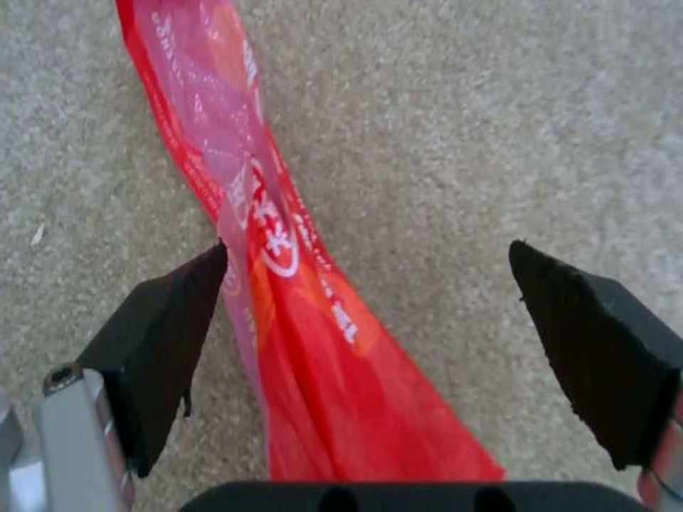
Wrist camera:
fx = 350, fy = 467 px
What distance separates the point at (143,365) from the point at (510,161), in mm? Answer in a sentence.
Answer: It's about 192mm.
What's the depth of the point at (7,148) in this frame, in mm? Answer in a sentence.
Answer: The depth is 166mm.
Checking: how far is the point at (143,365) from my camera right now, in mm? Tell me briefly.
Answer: Approximately 74mm.
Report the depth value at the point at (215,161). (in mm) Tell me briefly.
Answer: Estimated at 136mm.
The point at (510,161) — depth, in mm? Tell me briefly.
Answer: Around 194mm.
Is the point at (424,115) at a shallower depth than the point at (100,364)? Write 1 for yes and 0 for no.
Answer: 0
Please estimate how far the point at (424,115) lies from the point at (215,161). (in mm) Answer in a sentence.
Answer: I get 118mm.
